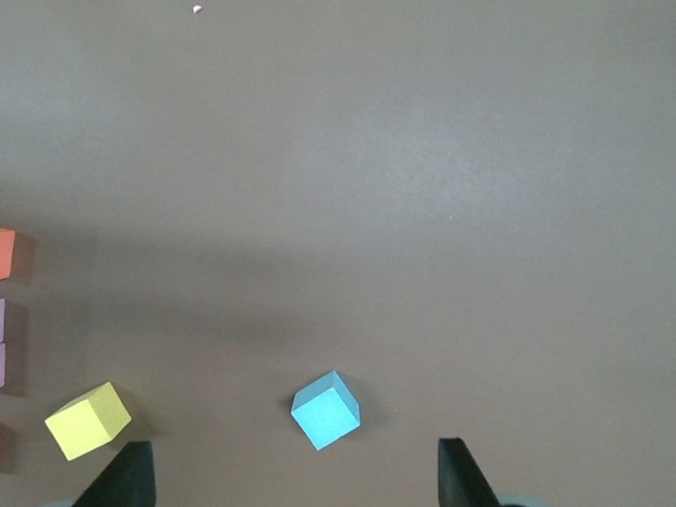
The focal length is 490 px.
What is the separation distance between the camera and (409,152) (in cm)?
59.0

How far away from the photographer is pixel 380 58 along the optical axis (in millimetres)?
578

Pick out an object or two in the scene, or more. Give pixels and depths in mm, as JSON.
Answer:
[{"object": "loose yellow cube", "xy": [86, 420], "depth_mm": 571}, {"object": "loose sky-blue cube", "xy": [326, 408], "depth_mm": 567}]

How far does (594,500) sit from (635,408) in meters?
0.136

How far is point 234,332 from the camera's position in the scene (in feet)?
2.030

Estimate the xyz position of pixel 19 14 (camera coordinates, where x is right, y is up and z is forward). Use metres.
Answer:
(-0.383, 0.288, 0.577)

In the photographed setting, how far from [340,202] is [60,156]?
0.354m

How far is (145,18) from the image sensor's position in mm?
576

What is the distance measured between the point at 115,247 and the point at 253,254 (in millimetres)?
176

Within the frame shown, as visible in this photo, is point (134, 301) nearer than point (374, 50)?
No

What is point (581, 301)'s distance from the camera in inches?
23.94

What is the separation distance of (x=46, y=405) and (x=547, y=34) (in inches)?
31.08

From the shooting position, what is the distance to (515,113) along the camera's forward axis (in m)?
0.583

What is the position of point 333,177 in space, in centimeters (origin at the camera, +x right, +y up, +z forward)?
(-0.6, 9.2, 59.5)

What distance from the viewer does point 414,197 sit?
0.596 metres

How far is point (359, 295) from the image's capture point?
0.611 m
